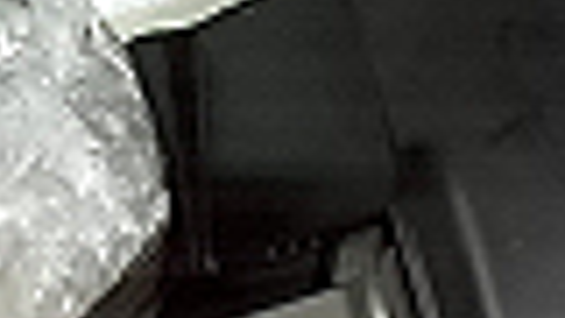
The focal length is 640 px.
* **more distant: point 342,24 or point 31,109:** Point 342,24
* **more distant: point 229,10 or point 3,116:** Point 229,10
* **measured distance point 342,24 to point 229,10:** 5 in
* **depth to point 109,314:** 15 in
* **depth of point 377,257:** 15 in
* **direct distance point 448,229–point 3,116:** 11 in
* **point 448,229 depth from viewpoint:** 16 in
